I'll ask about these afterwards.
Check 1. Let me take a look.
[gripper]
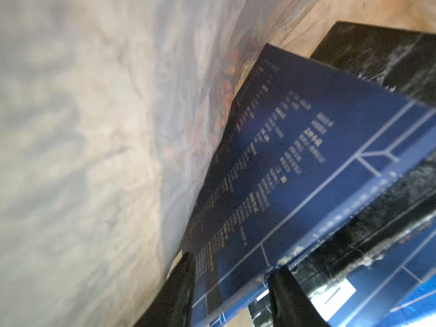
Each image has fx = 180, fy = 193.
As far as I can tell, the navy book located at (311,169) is 7.6 centimeters from the camera.
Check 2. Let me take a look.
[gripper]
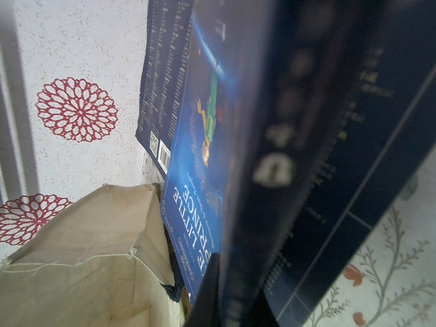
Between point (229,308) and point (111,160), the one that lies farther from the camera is point (111,160).
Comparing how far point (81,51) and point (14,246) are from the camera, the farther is point (14,246).
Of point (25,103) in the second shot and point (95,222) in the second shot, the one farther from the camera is point (25,103) in the second shot.
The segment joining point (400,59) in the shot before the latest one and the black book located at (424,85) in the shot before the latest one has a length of 2.5 centimeters.
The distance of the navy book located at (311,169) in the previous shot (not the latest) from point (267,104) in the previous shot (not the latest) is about 5.8 centimeters.
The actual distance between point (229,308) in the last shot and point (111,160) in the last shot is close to 67.4 centimeters.
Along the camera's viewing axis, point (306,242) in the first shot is 7.0 centimeters out.
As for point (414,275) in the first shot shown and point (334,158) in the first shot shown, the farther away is point (414,275) in the first shot shown.
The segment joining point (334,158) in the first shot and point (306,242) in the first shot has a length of 3.3 centimeters.
